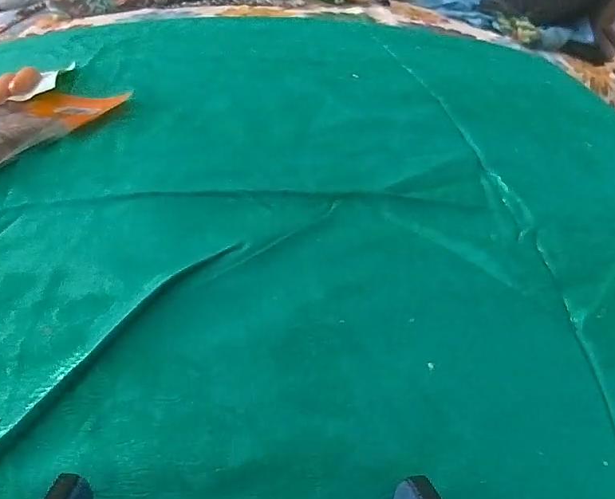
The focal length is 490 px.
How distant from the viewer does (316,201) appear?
0.208 m

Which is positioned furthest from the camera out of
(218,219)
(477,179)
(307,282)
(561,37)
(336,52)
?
(561,37)

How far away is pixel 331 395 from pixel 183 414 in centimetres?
4.2

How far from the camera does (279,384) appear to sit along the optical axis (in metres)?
0.135

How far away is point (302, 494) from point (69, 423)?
6.7cm

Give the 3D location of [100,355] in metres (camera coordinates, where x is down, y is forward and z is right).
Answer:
(0.031, 0.136, -0.062)

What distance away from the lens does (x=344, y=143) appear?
0.827 feet

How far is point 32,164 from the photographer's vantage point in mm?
222

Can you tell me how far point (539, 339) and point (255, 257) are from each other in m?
0.107

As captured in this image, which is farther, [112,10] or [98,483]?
[112,10]

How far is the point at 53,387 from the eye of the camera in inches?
4.92

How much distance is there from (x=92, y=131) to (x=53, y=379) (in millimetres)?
168

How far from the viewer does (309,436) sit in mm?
123

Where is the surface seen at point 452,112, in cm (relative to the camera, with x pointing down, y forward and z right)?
(-9.2, 30.7, 9.6)

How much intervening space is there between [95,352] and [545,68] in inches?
20.54

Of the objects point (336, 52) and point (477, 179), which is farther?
point (336, 52)

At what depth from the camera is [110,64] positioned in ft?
1.126

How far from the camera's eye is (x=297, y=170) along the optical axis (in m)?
0.226

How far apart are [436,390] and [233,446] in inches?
2.47

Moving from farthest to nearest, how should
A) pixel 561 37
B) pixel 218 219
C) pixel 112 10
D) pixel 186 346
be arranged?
pixel 561 37
pixel 112 10
pixel 218 219
pixel 186 346

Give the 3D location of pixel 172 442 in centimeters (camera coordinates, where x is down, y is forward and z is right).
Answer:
(5.0, 11.7, -3.5)

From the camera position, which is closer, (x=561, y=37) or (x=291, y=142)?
(x=291, y=142)

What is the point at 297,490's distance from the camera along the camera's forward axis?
0.111 meters
